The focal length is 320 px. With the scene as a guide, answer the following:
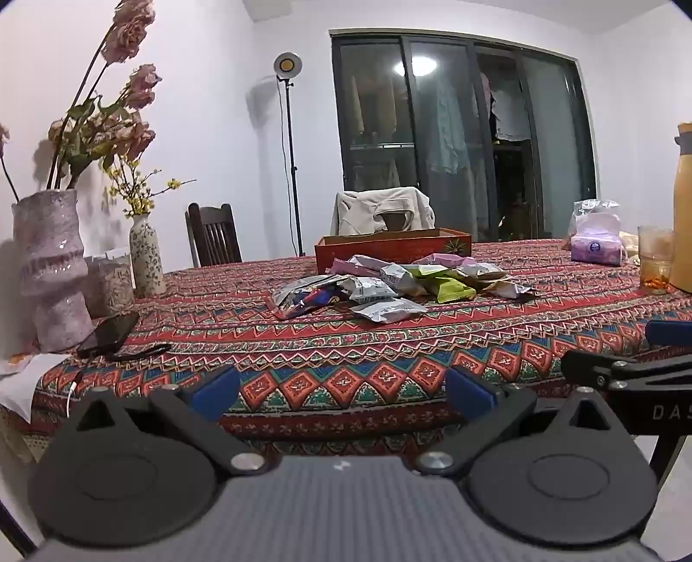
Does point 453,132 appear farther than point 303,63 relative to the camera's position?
Yes

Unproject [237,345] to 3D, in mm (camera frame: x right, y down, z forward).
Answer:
(-117, 63, 342)

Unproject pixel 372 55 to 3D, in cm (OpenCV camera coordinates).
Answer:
(22.6, -181.3, 203.4)

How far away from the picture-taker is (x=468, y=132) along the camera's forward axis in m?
2.452

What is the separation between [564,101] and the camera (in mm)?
2010

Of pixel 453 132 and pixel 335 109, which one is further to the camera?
pixel 453 132

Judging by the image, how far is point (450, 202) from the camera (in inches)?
104.18

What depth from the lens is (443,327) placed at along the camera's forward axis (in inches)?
13.59

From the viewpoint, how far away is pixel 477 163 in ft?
8.219

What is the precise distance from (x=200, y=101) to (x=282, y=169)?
3.296ft

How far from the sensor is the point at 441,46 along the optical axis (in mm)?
1985

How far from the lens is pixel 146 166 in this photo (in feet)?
2.566

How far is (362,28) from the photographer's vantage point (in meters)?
1.852

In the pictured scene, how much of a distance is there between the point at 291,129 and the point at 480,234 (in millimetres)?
1723

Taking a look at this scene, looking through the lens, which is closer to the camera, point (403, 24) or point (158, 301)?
point (158, 301)

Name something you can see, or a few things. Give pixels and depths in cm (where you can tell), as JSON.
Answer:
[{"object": "tan jug", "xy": [683, 216]}, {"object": "tissue pack", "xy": [595, 247], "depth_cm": 56.0}, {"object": "shallow red box", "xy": [394, 249], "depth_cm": 62.3}, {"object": "phone", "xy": [110, 333], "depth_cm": 37.0}, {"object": "patterned tablecloth", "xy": [346, 346], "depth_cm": 32.2}]

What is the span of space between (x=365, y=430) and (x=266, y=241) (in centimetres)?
206.8

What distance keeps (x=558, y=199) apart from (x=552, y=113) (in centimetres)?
77.0
